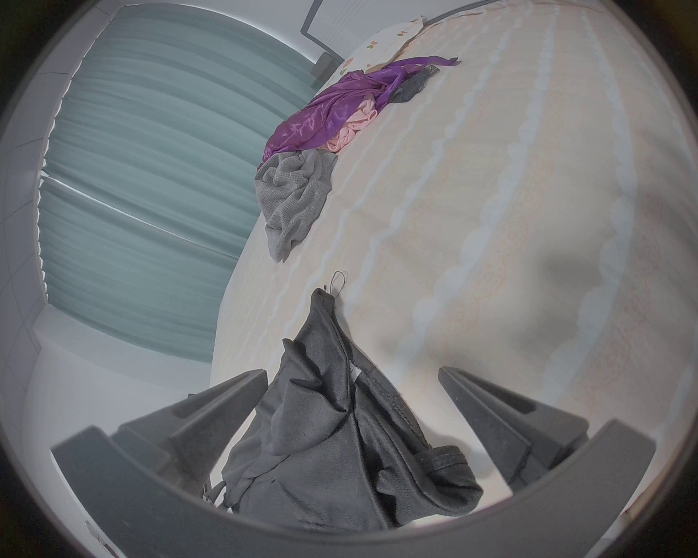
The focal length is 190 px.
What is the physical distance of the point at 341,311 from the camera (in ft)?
0.594

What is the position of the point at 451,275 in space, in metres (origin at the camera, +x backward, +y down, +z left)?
(-0.110, -0.002, -0.065)

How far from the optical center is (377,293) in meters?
0.153

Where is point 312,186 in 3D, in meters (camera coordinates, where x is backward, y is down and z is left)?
(-0.288, -0.153, 0.060)

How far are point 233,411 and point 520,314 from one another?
0.451 feet

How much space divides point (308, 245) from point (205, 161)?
57.03 inches

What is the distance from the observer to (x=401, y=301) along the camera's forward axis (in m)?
0.132

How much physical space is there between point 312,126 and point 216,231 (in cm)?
142.8

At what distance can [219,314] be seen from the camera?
1.186m

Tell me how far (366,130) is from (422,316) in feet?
1.155

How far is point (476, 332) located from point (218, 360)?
37.12 inches

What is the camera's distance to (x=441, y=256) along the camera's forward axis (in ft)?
0.392

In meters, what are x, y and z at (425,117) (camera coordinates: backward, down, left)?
(-0.178, -0.200, -0.094)

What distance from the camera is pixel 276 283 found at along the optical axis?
35.4 cm

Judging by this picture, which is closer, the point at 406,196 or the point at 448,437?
the point at 448,437

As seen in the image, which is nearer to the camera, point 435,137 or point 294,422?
point 294,422

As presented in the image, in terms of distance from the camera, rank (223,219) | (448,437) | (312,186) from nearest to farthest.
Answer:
(448,437) < (312,186) < (223,219)

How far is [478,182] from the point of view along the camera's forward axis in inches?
4.36

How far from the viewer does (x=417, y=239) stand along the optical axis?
139 mm

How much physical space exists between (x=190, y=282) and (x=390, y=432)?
2024mm

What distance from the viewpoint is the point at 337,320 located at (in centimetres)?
18.1

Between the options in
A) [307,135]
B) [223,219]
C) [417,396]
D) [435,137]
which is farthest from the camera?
[223,219]

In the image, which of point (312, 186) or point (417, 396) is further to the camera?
point (312, 186)
